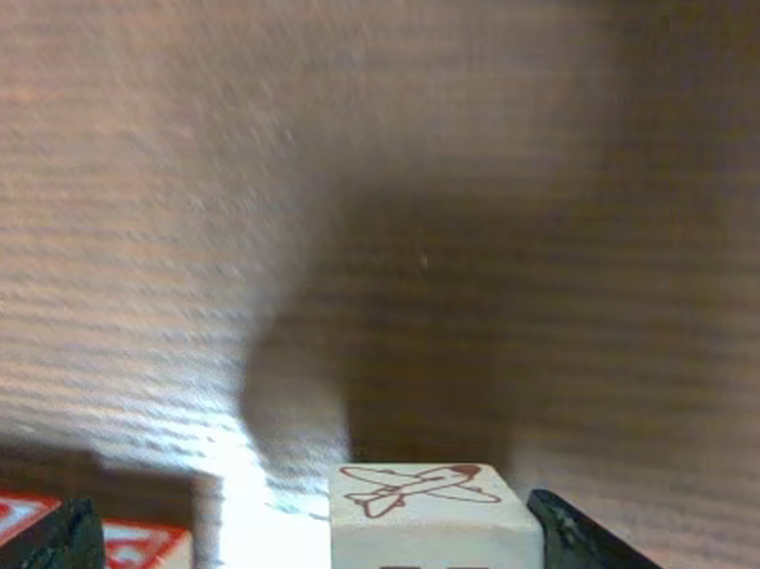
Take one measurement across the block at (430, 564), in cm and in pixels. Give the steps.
Actual size ≈ 2.9 cm
Edges: (331, 564), (541, 564)
Size in pixels = 541 - 331 = 210 px
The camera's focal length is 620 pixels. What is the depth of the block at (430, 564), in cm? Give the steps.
Depth = focal length · actual size / size in pixels = 620 · 2.9 / 210 = 8.6 cm
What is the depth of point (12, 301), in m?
0.144
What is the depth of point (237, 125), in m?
0.132
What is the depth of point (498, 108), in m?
0.122
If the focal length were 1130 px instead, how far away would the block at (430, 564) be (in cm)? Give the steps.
Depth = focal length · actual size / size in pixels = 1130 · 2.9 / 210 = 15.6 cm
